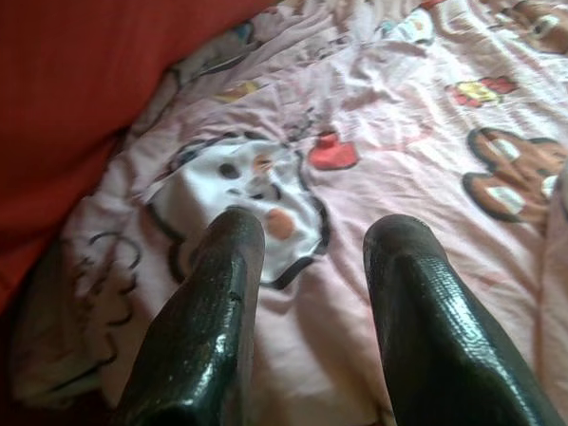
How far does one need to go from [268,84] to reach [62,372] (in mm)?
341

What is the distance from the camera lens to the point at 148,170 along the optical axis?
363 mm

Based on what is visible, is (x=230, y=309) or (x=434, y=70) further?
(x=434, y=70)

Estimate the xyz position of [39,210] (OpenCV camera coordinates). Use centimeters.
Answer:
(-19.5, -0.2, 30.7)

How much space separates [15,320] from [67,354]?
0.194 ft

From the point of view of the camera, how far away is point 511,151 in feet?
1.32

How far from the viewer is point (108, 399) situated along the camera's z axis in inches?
11.98

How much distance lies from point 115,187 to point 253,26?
1.141 ft

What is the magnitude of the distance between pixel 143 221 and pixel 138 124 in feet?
0.57

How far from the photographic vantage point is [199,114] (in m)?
0.42

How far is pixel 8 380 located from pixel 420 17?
72.0 cm

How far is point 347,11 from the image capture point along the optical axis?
2.008 ft

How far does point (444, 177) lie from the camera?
0.36 m

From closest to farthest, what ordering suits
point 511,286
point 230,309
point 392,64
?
1. point 230,309
2. point 511,286
3. point 392,64

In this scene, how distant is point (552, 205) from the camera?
30.5cm

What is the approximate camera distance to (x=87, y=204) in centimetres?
34.1

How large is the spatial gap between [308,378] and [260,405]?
0.04 metres

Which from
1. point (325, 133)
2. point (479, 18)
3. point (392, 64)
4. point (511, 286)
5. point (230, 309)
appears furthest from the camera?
point (479, 18)

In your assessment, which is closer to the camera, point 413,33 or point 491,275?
point 491,275

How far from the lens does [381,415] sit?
0.788 ft

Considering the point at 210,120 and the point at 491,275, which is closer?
the point at 491,275

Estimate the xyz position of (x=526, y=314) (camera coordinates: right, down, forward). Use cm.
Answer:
(16.9, 7.1, 26.5)

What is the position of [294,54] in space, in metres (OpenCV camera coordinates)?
(0.015, -0.209, 0.508)
